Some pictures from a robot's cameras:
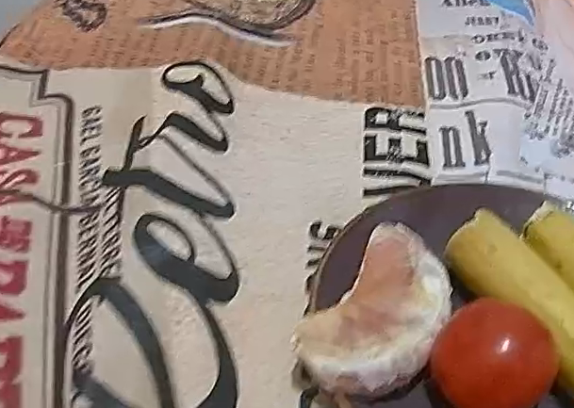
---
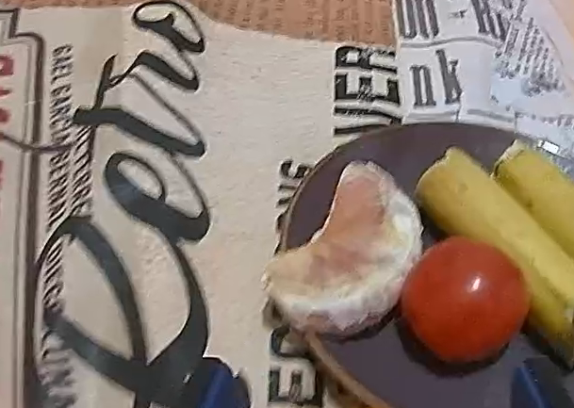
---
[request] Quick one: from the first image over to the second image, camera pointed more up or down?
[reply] down
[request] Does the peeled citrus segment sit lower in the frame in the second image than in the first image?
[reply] no
